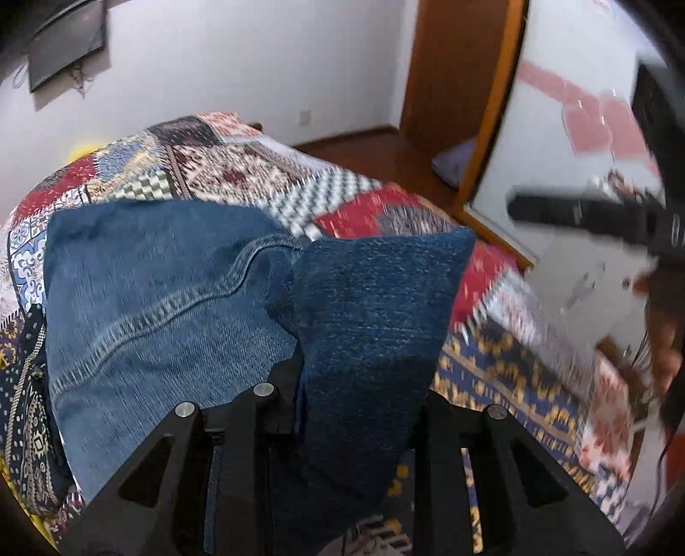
How far into the scene is the jeans at pixel column 172, row 308, counting from the camera?
I'd say 12.0 centimeters.
The bed at pixel column 514, row 362 closer than 9 centimeters to the lens? (Y/N)
N.
Is the point at column 180, row 266 set back farther from the camera than the point at column 528, row 240? (Y/N)
N.
From this vantage point, how far off is the point at column 231, row 385?
10.6 centimeters or so.
From where the camera stands, is the point at column 232, row 126 or the point at column 141, row 173 closer?
The point at column 141, row 173.
closest to cam between the point at column 229, row 164 and the point at column 336, row 136?
The point at column 229, row 164.
Measure the straight-line distance from the jeans at pixel column 172, row 308 to the bed at pixel column 514, row 362.
roughly 25.6 centimeters
